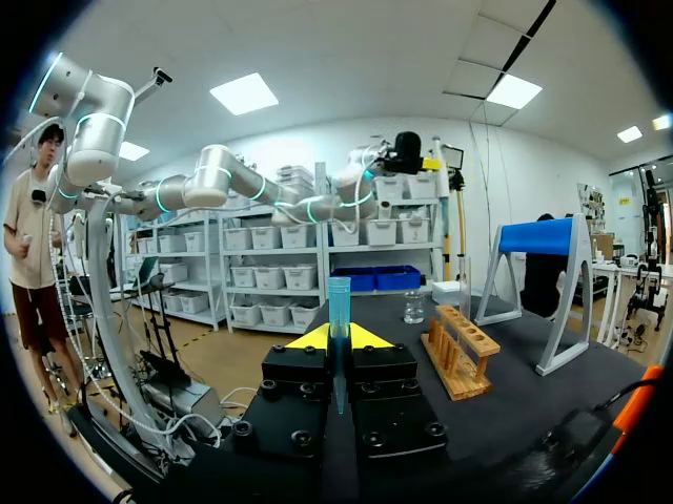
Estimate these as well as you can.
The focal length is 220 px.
(1) Of the two, the point at [335, 134] and the point at [324, 240], which one is farther back?
Solution: point at [335, 134]
(2) Which would the camera see as farther away: the point at [302, 245] or the point at [363, 131]?
Solution: point at [363, 131]
(3) Depth to the point at [181, 329], please. Answer in feet. Just the number.
Solution: 7.0
(4) How far is the point at [307, 173] from me, looking through this camera (feet)? Just the number.
Solution: 7.6
(5) What distance separates the point at [312, 390] from the point at [335, 134] (feet)? Just the number.
Solution: 9.7
